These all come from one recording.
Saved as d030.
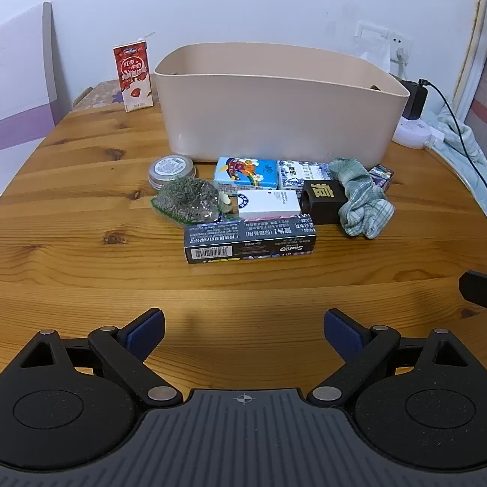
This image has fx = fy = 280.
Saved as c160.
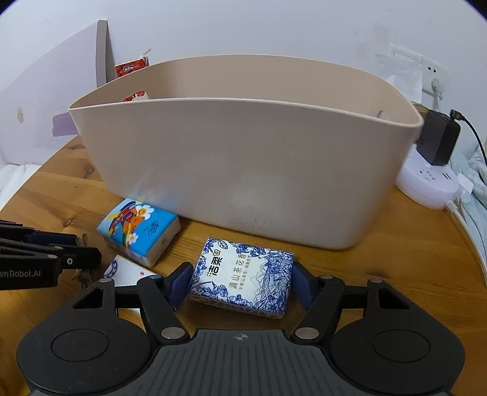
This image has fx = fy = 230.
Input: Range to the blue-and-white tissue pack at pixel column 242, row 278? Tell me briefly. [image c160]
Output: 12.2 centimetres from the camera.
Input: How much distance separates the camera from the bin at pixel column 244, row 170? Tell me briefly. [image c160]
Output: 12.6 centimetres, roughly.
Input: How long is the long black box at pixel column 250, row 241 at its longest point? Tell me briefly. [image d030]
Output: About 10.9 centimetres, I think.
